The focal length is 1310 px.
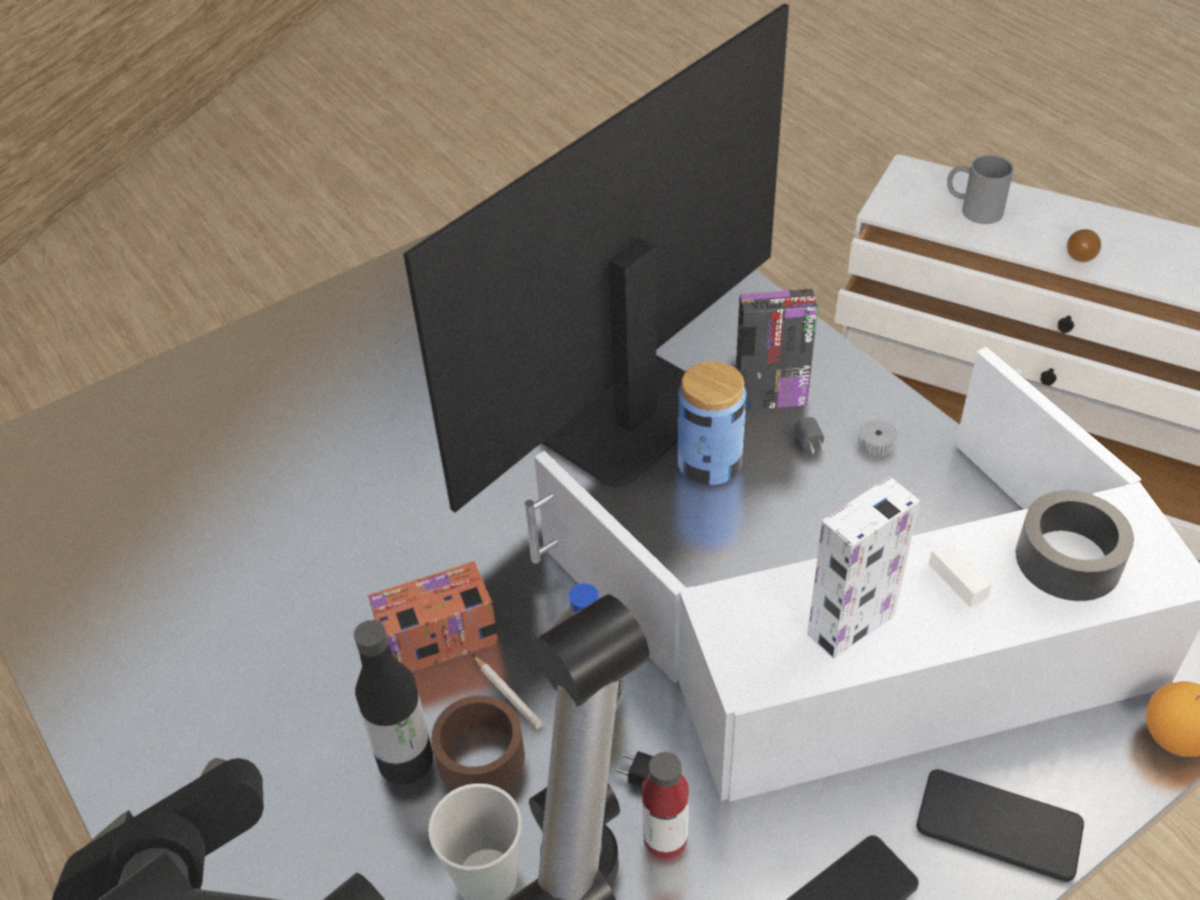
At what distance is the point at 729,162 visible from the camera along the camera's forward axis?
5.317ft

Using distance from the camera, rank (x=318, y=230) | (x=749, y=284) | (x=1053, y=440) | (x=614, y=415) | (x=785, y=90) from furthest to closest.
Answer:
(x=785, y=90)
(x=318, y=230)
(x=749, y=284)
(x=614, y=415)
(x=1053, y=440)

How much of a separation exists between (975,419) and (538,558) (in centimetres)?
56.6

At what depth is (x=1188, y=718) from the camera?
1320 millimetres

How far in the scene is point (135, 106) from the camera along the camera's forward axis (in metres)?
3.265

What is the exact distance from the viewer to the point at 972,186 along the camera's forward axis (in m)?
2.297

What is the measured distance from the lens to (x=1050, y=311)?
87.85 inches

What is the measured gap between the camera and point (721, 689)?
124.6 cm

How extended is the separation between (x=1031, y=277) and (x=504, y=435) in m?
1.245

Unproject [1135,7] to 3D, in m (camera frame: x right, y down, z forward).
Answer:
(1.496, -1.236, 3.655)

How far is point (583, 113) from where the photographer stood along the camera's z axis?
3.391m

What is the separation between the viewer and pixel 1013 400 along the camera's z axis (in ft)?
5.022

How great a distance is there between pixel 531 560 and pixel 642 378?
11.29 inches

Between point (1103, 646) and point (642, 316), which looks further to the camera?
point (642, 316)

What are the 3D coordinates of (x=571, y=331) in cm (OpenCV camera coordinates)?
(-3.3, -13.9, 153.1)

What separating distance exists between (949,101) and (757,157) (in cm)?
191.0
